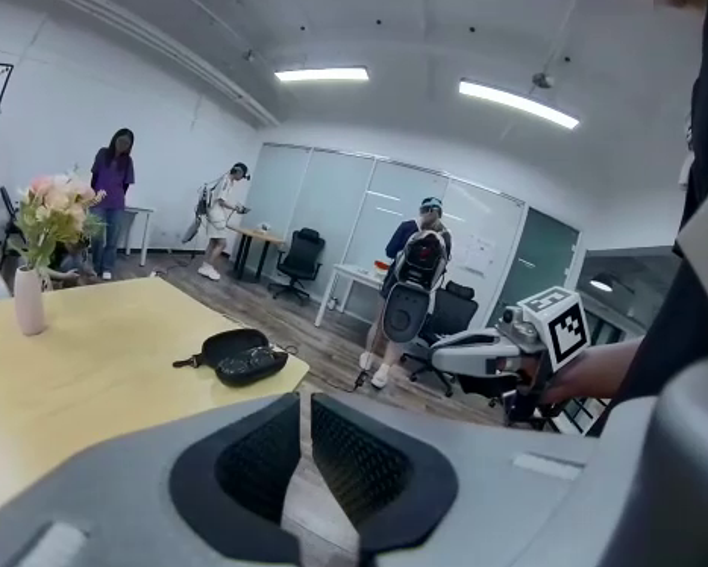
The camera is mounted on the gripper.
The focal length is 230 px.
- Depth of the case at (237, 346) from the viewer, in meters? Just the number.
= 0.45
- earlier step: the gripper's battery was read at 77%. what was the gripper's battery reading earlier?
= it was 77%.
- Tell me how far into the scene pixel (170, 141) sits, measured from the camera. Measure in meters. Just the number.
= 2.30
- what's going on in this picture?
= a gripper is held near a yellow table with a vase of flowers and an open black case on it, while a few people stand around in an office-like room.
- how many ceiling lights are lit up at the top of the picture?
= two lights
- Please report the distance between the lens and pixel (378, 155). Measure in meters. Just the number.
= 3.29
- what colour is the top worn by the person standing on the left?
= it's purple.
